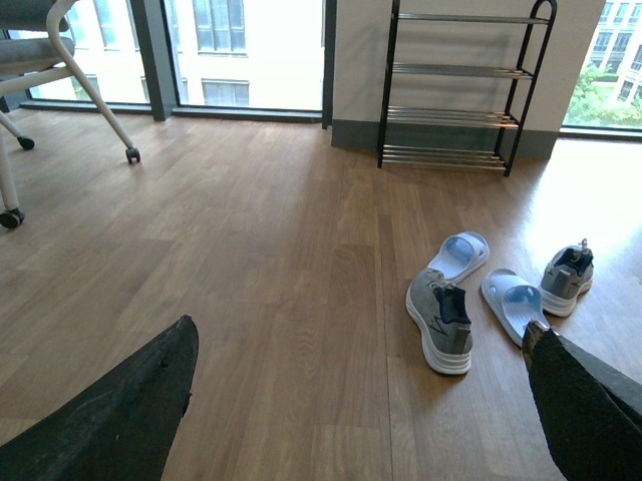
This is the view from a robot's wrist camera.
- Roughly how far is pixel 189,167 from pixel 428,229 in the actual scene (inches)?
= 38.8
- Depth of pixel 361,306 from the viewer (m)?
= 0.874
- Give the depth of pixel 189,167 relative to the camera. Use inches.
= 63.0
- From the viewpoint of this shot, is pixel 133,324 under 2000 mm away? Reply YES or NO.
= YES
